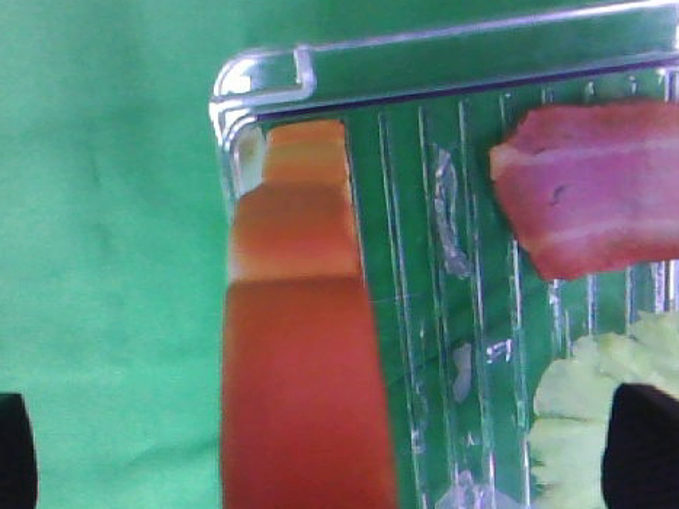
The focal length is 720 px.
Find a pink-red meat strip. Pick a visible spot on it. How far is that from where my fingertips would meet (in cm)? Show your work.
Where the fingertips would meet: at (317, 438), depth ≈ 12.1 cm
Pink-red meat strip: at (609, 186), depth ≈ 19.8 cm
Ahead = object depth − fingertip depth = 19.8 − 12.1 = 7.7 cm
Right of the fingertips ≈ 8.0 cm
Down from the fingertips ≈ -4.9 cm
Total distance = √(ahead² + right² + down²) = √(7.7² + 8.0² + (-4.9)²) = 12.1 cm
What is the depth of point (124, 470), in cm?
22.9
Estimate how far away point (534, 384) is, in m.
0.220
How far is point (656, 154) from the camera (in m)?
0.196
